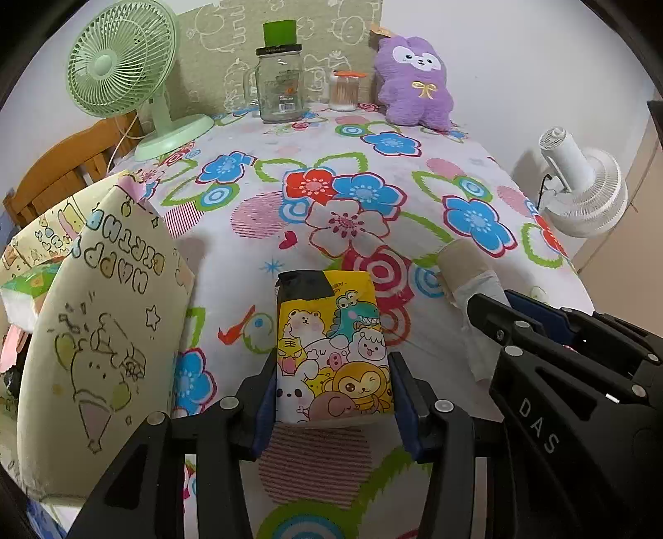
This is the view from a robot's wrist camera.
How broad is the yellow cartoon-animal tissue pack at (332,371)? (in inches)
Approximately 1.8 in.
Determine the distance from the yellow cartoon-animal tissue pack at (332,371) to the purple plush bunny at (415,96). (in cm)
43.1 cm or so.
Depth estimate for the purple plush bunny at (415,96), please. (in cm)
It's roughly 31.3 cm from the lens.
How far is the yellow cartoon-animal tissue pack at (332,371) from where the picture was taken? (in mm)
About 100 mm from the camera.
